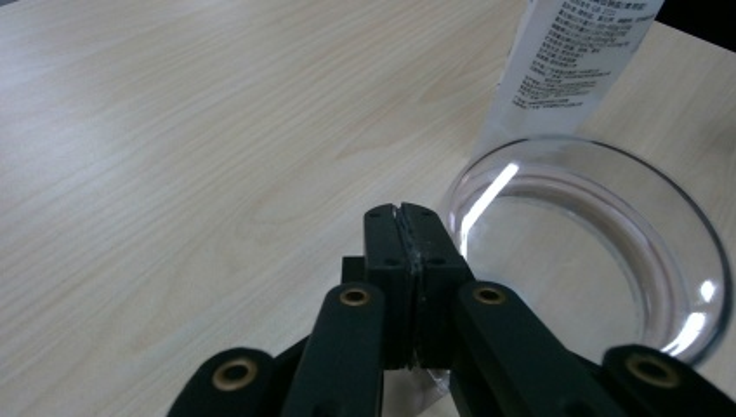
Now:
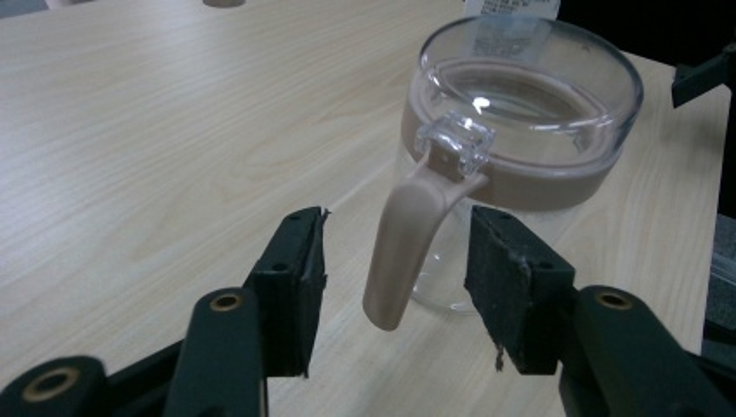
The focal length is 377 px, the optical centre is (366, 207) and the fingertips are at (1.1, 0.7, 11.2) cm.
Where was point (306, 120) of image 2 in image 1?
[322, 157]
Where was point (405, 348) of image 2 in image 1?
out of view
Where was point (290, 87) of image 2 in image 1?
[307, 106]
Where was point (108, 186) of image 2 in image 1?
[113, 247]
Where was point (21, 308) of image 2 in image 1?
[25, 412]
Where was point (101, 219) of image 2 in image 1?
[104, 294]
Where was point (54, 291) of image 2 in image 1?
[55, 390]
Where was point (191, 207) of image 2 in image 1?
[196, 280]
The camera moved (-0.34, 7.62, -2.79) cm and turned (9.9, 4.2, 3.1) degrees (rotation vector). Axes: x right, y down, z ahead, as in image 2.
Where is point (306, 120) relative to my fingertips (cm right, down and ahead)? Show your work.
Same point in image 1: (322, 157)
Lens distortion: small
Corrected for the turn = (322, 157) rotated by (-9.9, -4.2, -3.1) degrees = (293, 225)
Disparity in y = 225 - 120 = 105 px
Pixels from centre = 225 - 207 = 18 px
Depth = (focal length * move down - pixels from centre * move ahead) / disparity = (377 * 7.62 - 18 * (-2.79)) / 105 = (2872.74 - (-50.22)) / 105 = 2922.96 / 105 = 27.8 cm
Right of the camera = (x - centre x) * depth / focal length = (306 - 366) * 27.8 / 377 = -4.4 cm
Down from the camera = (y - centre y) * depth / focal length = (120 - 207) * 27.8 / 377 = -6.4 cm
From the fingertips = (right, down, depth) - fingertips = (-4.4, -6.4, 27.8) - (1.1, 0.7, 11.2) = (-5.5, -7.1, 16.6) cm
Between the fingers? no
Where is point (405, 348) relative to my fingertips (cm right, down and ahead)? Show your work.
Same point in image 1: out of view, so can't triangulate
Depth by eye ~ 16.5 cm
Right of the camera = (x - centre x) * depth / focal length = (405 - 366) * 16.5 / 377 = 1.7 cm
Down from the camera = (y - centre y) * depth / focal length = (348 - 207) * 16.5 / 377 = 6.2 cm
From the fingertips = (right, down, depth) - fingertips = (1.7, 6.2, 16.5) - (1.1, 0.7, 11.2) = (0.6, 5.5, 5.3) cm
Between the fingers? no
